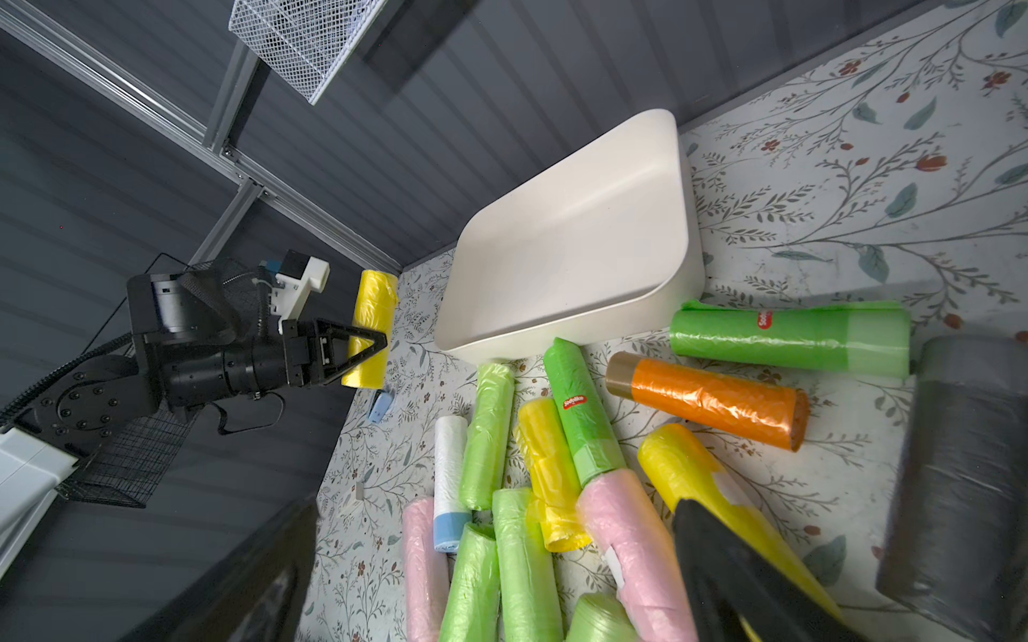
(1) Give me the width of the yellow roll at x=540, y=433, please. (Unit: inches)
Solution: 1.7 in
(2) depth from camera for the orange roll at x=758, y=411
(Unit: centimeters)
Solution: 25.7 cm
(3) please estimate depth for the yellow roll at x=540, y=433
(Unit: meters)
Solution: 0.368 m
